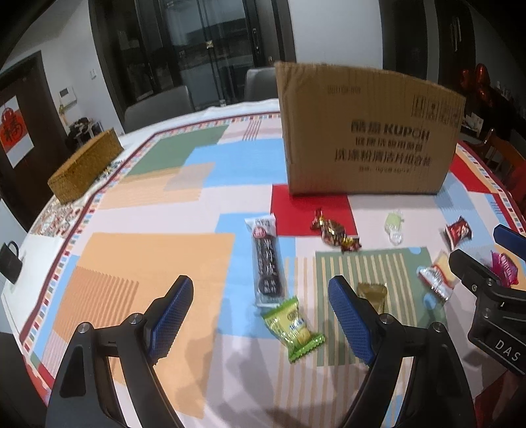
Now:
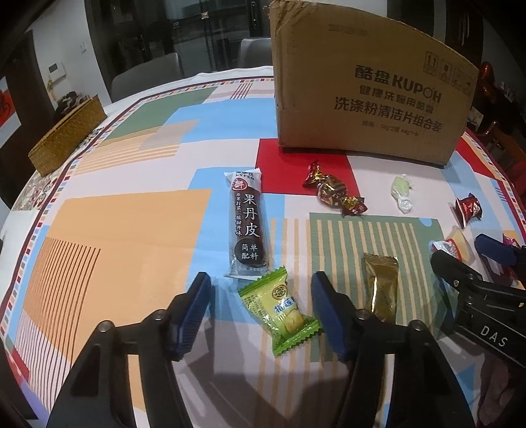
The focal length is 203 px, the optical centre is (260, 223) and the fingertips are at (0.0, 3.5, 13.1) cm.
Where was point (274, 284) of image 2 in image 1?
[289, 309]
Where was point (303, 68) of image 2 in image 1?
[307, 128]
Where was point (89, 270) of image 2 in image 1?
[129, 300]
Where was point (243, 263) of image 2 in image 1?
[265, 295]
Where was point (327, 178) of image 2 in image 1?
[329, 223]
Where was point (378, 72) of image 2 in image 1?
[371, 123]
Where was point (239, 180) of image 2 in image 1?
[258, 228]
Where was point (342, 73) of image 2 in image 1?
[340, 129]
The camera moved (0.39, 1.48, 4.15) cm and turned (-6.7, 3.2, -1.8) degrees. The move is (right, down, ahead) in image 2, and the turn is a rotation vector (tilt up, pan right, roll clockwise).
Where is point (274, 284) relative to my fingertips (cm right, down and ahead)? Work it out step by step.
Same point in image 1: (289, 309)
Lens distortion: small
Without the rotation = (289, 309) rotated by (6.7, -3.2, 1.8) degrees = (274, 282)
Shift in y = 282 − 284 = -2 px, too small to triangulate
Estimated depth ≈ 11.2 cm
Right of the camera = (x − centre x) × depth ÷ focal length = (274 − 260) × 11.2 ÷ 203 = 0.8 cm
Down from the camera = (y − centre y) × depth ÷ focal length = (284 − 223) × 11.2 ÷ 203 = 3.4 cm
From the fingertips = (right, down, depth) − fingertips = (0.8, 3.4, 11.2) − (0.0, 3.5, 13.1) = (0.8, -0.1, -1.9) cm
Between the fingers? yes
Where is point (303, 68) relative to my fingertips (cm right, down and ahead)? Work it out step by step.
Same point in image 1: (307, 128)
Lens distortion: too large to triangulate
Estimated depth ≈ 12.7 cm
Right of the camera ≈ 3.5 cm
Down from the camera ≈ -12.7 cm
From the fingertips = (right, down, depth) − fingertips = (3.5, -12.7, 12.7) − (0.0, 3.5, 13.1) = (3.5, -16.2, -0.4) cm
Between the fingers? no
